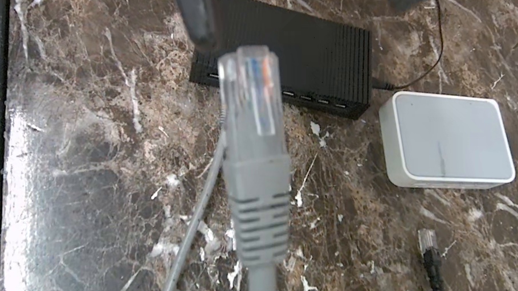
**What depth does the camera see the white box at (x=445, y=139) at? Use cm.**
~30.6 cm

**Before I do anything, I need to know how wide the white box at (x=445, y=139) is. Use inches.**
~2.9 in

